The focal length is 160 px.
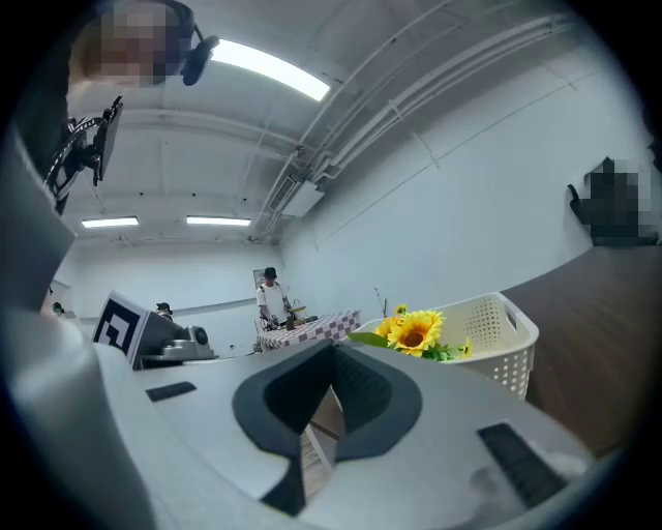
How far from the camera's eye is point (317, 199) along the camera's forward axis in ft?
8.875

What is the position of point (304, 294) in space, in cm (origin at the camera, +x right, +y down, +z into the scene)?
(-65.1, 78.1, 363.2)

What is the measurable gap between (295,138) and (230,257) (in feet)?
10.018

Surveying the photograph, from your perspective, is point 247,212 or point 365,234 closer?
point 365,234

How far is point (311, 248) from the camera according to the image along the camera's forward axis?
3.261 metres

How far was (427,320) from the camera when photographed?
23.7 cm

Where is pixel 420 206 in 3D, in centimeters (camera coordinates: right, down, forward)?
(104.5, -65.2, 165.4)

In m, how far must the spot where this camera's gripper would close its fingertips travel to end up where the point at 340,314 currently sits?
1.773

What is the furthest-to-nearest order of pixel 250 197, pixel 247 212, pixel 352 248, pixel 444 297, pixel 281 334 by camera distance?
pixel 247 212
pixel 250 197
pixel 352 248
pixel 444 297
pixel 281 334

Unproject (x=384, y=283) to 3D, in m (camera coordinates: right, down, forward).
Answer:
(0.723, 0.299, 2.098)

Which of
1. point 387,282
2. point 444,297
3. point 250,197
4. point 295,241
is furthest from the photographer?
point 295,241

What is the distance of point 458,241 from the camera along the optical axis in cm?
138.6

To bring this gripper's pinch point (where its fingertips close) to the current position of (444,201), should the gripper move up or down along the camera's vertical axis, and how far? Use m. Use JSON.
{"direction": "up", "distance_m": 0.716}

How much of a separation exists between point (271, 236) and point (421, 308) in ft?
12.553

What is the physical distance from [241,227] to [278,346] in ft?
10.518

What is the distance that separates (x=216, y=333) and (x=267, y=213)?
2904mm

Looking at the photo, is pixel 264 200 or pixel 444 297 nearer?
pixel 444 297

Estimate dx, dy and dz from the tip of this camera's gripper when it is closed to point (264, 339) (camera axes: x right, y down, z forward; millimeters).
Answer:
(-715, 772, 1387)

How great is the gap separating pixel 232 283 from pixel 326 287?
90.71 inches

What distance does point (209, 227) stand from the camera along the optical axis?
292.7 cm

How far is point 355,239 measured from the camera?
95.23 inches

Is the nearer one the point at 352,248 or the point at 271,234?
the point at 352,248

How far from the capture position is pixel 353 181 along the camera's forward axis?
2348 millimetres

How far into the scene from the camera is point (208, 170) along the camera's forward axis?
6.229 feet

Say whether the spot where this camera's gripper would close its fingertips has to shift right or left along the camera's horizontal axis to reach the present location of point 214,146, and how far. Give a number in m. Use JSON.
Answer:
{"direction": "left", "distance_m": 1.658}

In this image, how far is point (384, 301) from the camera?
2119mm

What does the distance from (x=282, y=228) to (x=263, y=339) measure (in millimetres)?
2997
